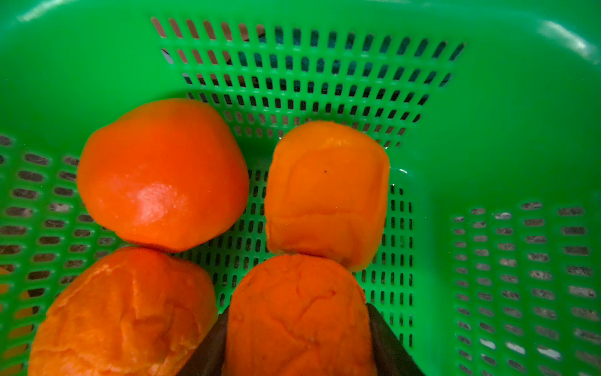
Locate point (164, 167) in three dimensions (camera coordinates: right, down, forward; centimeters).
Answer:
(-5.5, -1.0, 8.7)

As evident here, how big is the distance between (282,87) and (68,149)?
0.110m

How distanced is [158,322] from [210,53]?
0.113 meters

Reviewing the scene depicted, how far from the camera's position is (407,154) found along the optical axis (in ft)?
0.465

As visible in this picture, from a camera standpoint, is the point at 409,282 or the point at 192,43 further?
the point at 409,282

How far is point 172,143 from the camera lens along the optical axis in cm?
8.9

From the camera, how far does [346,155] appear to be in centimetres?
9.0

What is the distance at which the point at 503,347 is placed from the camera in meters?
0.105

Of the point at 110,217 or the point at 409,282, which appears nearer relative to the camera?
the point at 110,217

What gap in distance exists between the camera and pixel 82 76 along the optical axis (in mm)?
95

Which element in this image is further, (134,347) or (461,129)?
(461,129)

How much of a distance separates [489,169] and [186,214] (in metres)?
0.152

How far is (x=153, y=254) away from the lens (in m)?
0.100

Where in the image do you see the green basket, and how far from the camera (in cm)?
(487, 130), 10.0 cm

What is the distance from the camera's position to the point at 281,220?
0.088 metres

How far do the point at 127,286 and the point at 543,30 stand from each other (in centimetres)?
17.5

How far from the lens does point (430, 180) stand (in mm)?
144

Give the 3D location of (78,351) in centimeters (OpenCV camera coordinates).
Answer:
(-7.9, 5.3, 7.5)
